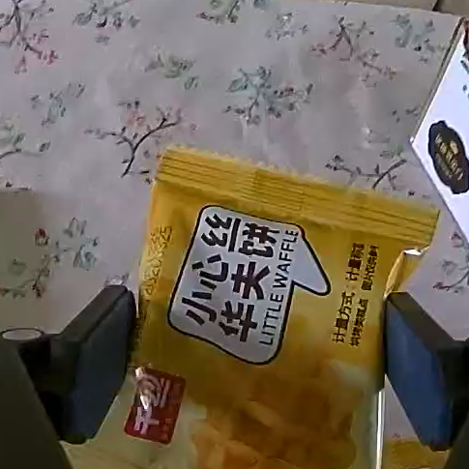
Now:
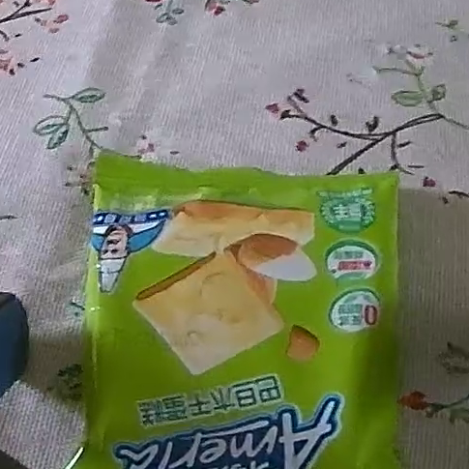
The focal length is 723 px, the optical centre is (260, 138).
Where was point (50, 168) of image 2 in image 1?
out of view
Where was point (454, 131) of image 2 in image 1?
[25, 158]
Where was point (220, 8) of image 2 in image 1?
out of view
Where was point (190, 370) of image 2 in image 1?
out of view
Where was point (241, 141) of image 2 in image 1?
out of view
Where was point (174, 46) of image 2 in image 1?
out of view
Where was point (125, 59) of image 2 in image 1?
out of view
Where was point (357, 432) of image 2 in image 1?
out of view
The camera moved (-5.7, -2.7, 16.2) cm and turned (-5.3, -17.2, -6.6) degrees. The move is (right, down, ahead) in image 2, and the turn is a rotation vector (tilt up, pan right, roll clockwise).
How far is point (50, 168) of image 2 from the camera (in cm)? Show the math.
Match in image 1: out of view, so can't triangulate
Depth ≈ 17.1 cm
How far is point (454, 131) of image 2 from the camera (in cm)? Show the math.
Match in image 1: (25, 158)
Lens distortion: too large to triangulate
Depth ≈ 18.0 cm
